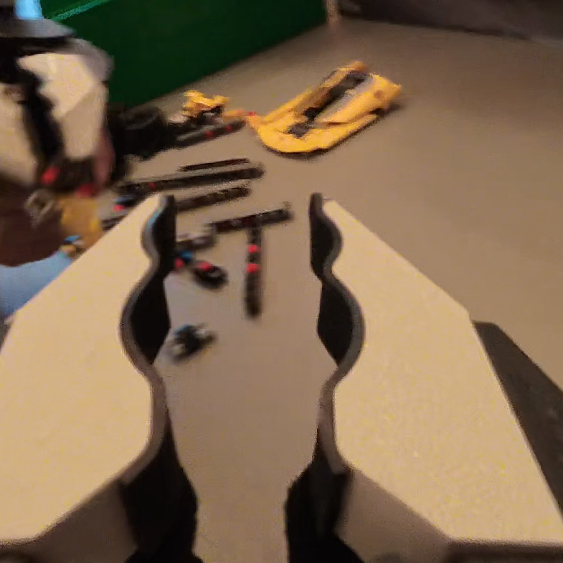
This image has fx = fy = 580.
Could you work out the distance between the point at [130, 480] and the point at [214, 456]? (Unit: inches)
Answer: Just about 6.5 in.
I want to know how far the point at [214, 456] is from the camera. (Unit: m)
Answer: It's about 0.228 m away.
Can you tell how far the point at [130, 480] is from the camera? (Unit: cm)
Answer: Approximately 6.9 cm.
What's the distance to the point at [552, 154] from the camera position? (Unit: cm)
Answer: The point at [552, 154] sits about 31.7 cm away.
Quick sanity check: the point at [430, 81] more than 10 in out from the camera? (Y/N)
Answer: Y
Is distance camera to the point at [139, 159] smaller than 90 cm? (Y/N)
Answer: Y
